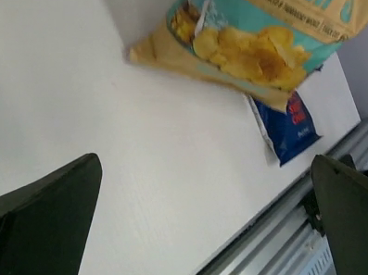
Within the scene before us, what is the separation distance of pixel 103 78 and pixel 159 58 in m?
0.062

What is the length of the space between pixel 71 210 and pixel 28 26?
0.839ft

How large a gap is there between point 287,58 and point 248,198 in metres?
0.202

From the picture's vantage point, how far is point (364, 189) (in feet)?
0.326

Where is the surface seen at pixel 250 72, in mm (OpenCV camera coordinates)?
(68, -67, 368)

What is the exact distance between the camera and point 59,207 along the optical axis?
0.365 feet

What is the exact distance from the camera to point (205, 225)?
41.5cm

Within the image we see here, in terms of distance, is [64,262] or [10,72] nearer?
[64,262]

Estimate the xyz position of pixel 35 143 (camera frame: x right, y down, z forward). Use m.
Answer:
(-0.122, 0.005, 0.309)

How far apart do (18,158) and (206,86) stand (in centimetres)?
24.0

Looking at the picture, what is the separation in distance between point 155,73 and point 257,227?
23.8 centimetres

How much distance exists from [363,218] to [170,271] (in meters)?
0.304

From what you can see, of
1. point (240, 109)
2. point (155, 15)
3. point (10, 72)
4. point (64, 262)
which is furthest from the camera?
point (240, 109)

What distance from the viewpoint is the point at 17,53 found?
1.023 ft

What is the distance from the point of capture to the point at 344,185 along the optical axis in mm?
113

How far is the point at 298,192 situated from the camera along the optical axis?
21.49 inches

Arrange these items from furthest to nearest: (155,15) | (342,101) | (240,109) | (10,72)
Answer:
(342,101) → (240,109) → (155,15) → (10,72)

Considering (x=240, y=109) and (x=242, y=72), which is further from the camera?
(x=240, y=109)

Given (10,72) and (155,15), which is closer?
(10,72)

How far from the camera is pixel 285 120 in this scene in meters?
0.508

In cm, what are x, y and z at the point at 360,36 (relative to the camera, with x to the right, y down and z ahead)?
(40.3, -23.1, 78.2)

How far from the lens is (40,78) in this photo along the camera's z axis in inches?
12.66

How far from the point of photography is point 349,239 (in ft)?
0.359
